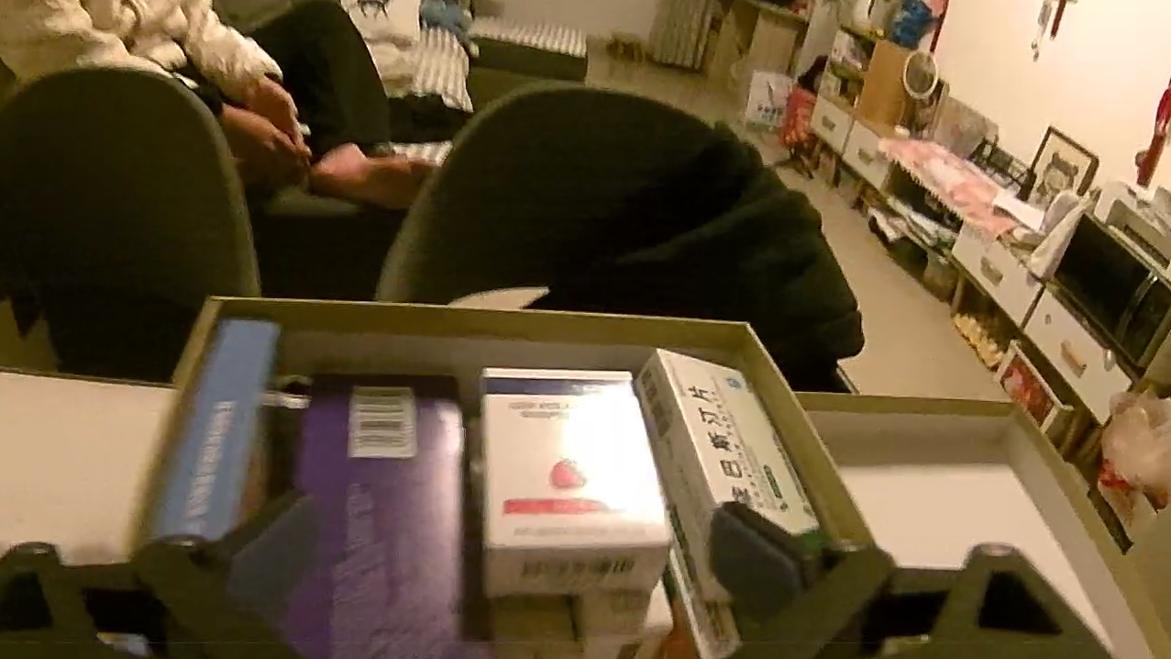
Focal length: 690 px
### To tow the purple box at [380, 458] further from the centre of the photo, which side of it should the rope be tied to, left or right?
left

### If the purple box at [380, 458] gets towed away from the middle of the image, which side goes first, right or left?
left

